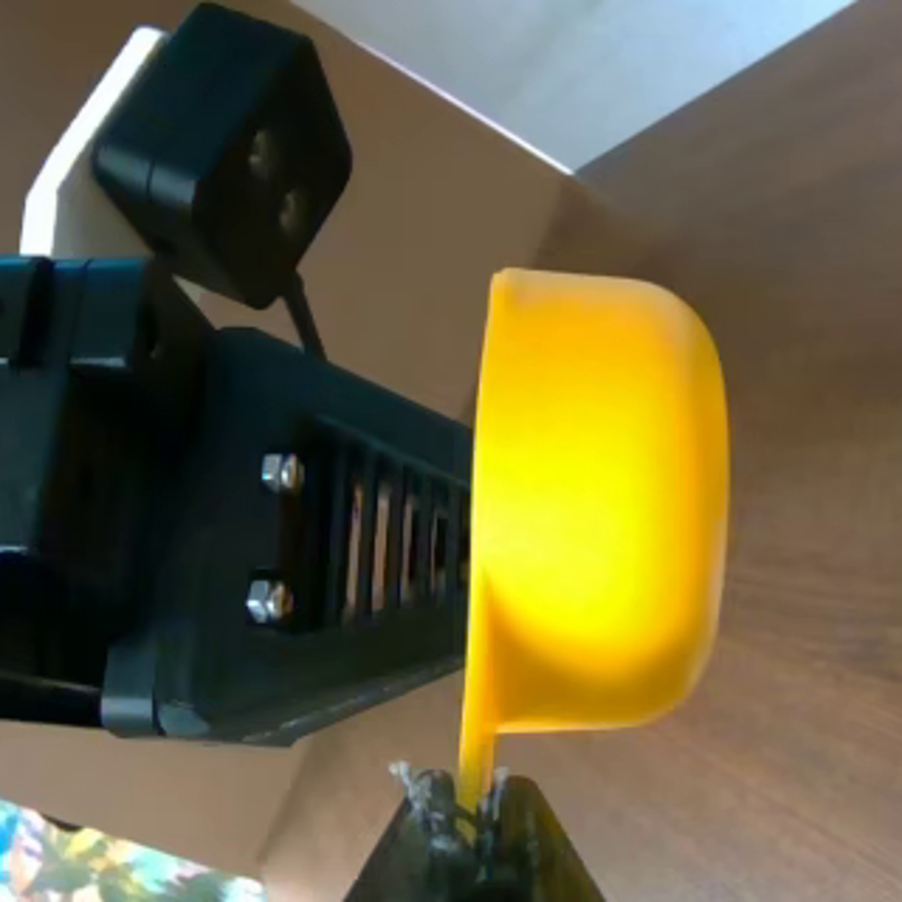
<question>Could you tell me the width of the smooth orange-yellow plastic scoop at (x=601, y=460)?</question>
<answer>0.029 metres</answer>
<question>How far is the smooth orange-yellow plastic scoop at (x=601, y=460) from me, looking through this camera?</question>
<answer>0.099 metres</answer>
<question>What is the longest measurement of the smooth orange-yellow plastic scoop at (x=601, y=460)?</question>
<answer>0.054 metres</answer>
